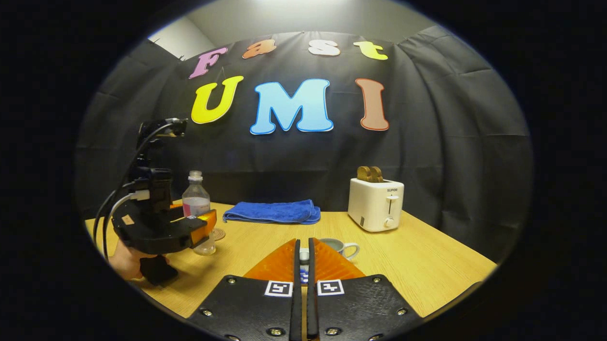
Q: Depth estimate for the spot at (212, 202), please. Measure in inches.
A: Depth: 26.9 in.
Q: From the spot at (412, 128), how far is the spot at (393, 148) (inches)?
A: Just about 7.0 in.
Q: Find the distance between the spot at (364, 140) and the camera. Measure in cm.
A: The depth is 62.7 cm.
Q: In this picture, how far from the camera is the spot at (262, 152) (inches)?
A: Maybe 24.8 in.
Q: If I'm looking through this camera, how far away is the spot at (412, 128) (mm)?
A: That's 604 mm.
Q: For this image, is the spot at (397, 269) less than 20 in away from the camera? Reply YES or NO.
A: YES
